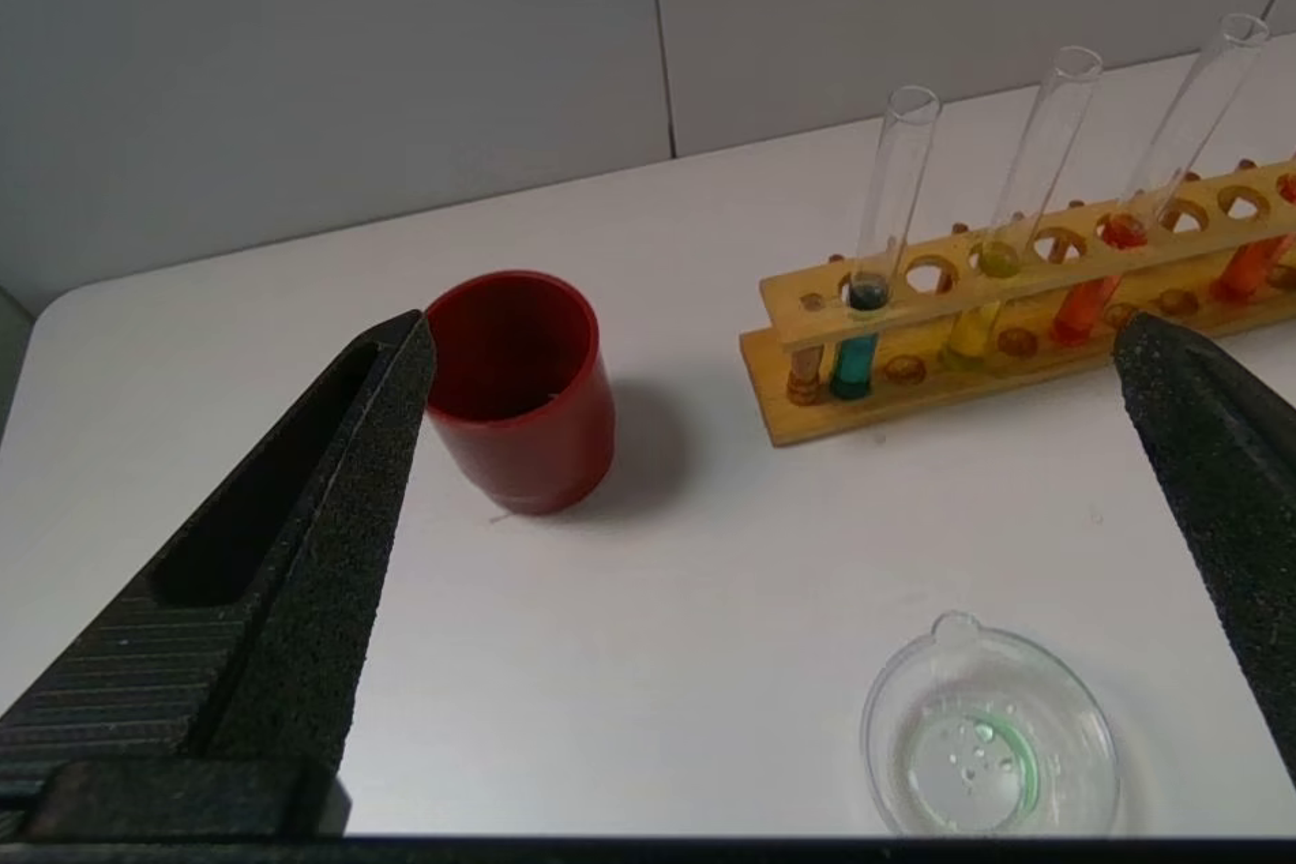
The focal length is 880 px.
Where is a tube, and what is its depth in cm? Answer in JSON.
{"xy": [1066, 89], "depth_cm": 29.8}
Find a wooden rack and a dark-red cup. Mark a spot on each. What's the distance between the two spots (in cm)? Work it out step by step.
Wooden rack: at (908, 355), depth ≈ 45.1 cm
Dark-red cup: at (514, 389), depth ≈ 43.6 cm
Gap in the image plane ≈ 19.9 cm
Depth gap = 45.1 − 43.6 = 1.5 cm
Distance = √(gap in the image plane² + depth gap²) = √(19.9² + 1.5²) = 20.0 cm
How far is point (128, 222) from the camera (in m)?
0.502
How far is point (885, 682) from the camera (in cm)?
35.8
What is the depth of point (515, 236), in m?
0.534
